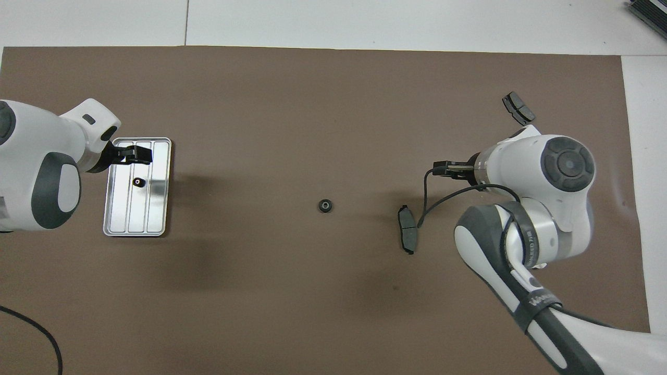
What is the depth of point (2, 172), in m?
0.454
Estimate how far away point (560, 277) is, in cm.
85.6
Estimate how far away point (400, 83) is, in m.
0.923
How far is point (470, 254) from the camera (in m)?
0.506
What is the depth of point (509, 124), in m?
0.899
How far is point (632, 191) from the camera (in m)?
0.888
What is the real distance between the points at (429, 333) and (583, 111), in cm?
67.8
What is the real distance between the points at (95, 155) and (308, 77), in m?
0.519
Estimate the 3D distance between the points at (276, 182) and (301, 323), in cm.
34.0
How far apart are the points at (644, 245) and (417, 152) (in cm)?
58.6
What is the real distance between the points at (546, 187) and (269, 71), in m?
0.707
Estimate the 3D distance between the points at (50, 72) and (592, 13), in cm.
143.7
